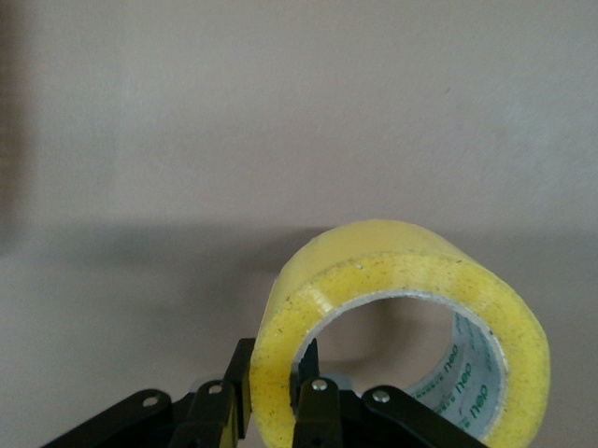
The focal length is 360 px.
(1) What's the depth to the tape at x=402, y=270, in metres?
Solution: 0.122
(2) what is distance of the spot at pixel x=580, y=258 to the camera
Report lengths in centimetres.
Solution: 22.3
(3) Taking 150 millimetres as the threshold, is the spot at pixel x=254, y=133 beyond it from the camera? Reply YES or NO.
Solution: YES
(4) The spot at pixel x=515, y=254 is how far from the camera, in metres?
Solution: 0.229
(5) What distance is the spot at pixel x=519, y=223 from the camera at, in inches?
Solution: 8.9
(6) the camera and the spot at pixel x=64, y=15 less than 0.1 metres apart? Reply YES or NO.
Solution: NO
